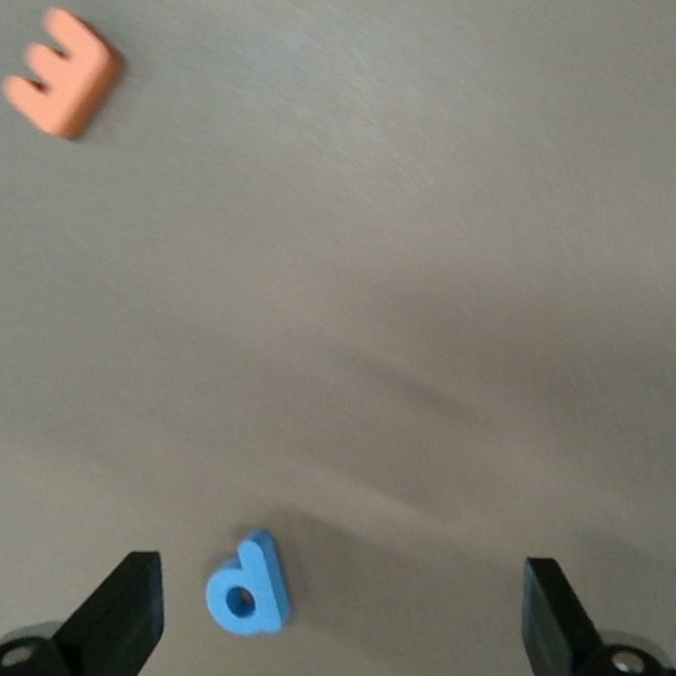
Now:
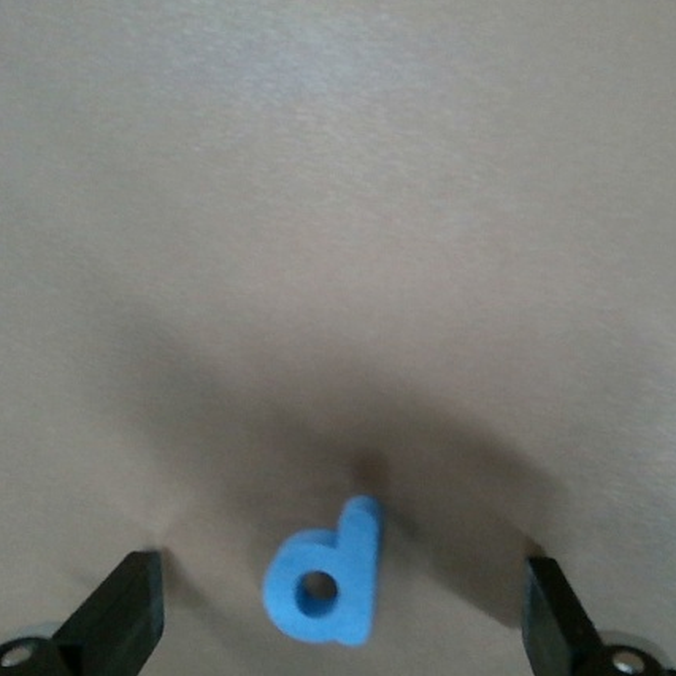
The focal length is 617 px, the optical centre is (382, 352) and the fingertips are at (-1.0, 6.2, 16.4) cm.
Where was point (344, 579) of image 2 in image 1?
[255, 591]
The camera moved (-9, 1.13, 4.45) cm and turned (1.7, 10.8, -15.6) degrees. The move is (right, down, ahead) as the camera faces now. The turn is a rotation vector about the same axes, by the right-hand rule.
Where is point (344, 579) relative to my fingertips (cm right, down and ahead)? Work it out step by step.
In image 1: (255, 591)
Lens distortion: small
With the camera's turn undone = (255, 591) rotated by (-1.7, -10.8, 15.6) degrees = (57, 567)
Shift in x = 57 - 344 = -287 px
Pixels from centre = 57 - 382 = -325 px
Depth = (focal length · move right - pixels from centre · move ahead) / shift = (617 · (-9) - (-325) · 4.45) / (-287) = (-5553 - (-1446.25)) / (-287) = -4106.75 / (-287) = 14.3 cm
Right of the camera = (x - centre x) · depth / focal length = (344 - 382) · 14.3 / 617 = -0.9 cm
Down from the camera = (y - centre y) · depth / focal length = (579 - 352) · 14.3 / 617 = 5.3 cm
Offset = (right, down, depth) - fingertips = (-0.9, 5.3, 14.3) - (-1.0, 6.2, 16.4) = (0.1, -0.9, -2.1) cm
Between the fingers? maybe
